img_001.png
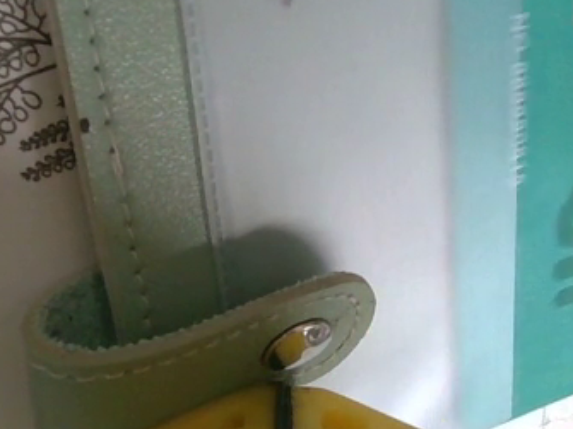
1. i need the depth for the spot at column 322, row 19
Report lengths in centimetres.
8.1
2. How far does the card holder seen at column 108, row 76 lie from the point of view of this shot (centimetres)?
7.0
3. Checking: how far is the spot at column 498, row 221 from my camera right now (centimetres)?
10.6
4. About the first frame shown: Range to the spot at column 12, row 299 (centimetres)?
7.7
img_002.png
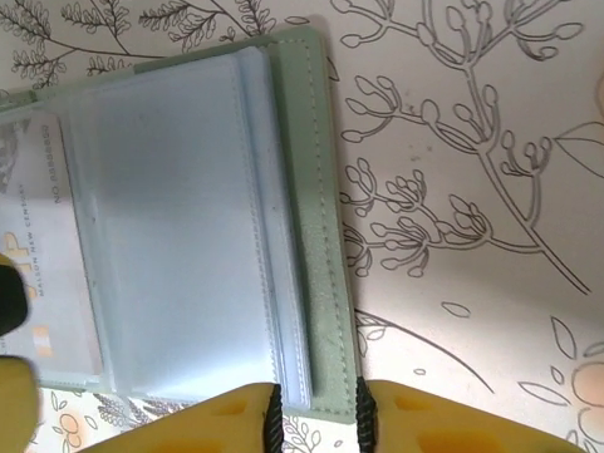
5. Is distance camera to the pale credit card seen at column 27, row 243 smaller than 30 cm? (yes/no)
yes
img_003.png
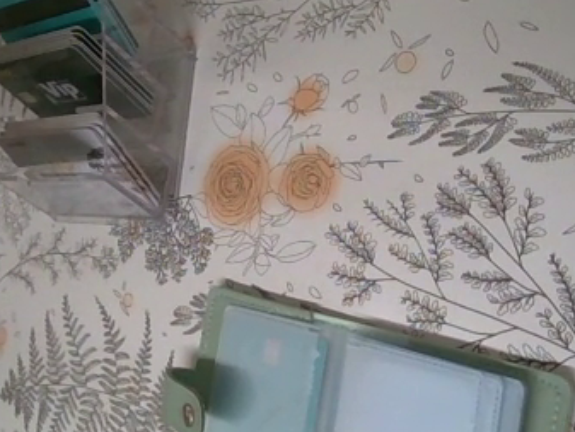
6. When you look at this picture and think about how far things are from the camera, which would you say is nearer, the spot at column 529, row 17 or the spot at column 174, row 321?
spot at column 529, row 17
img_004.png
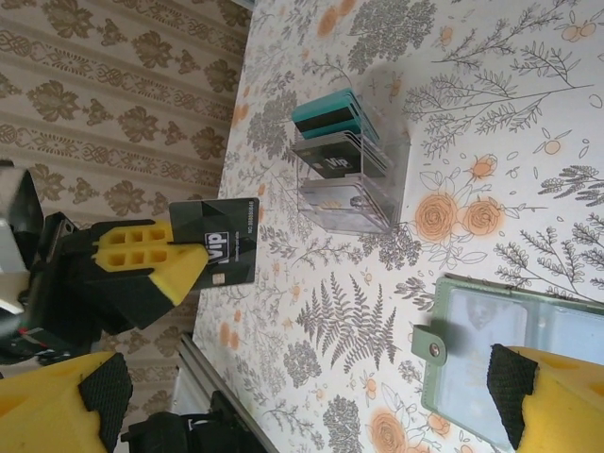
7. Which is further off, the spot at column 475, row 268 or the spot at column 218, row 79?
spot at column 218, row 79
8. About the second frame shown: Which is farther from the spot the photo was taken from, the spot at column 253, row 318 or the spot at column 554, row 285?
spot at column 253, row 318
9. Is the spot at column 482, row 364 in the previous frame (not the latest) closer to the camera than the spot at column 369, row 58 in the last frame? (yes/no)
yes
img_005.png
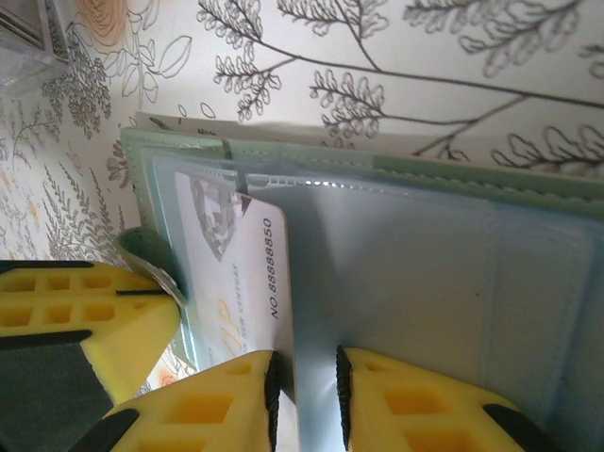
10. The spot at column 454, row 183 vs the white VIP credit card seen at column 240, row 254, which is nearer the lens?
spot at column 454, row 183
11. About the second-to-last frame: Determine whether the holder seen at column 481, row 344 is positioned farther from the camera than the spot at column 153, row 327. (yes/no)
no
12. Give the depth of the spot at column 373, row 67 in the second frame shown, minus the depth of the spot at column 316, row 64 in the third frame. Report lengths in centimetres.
-18.2
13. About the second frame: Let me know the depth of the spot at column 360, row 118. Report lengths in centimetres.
12.1
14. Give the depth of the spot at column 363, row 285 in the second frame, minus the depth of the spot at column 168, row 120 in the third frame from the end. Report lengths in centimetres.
-20.9
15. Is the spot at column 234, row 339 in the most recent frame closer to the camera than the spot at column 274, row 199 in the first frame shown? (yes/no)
no
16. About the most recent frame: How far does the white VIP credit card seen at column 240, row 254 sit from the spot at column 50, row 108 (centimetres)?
16.4
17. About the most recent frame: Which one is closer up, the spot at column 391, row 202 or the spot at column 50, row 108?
spot at column 391, row 202
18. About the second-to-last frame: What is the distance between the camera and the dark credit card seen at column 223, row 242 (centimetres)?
24.5
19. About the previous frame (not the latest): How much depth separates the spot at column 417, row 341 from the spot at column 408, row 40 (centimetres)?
8.2
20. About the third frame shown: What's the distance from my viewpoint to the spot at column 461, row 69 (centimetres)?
25.7
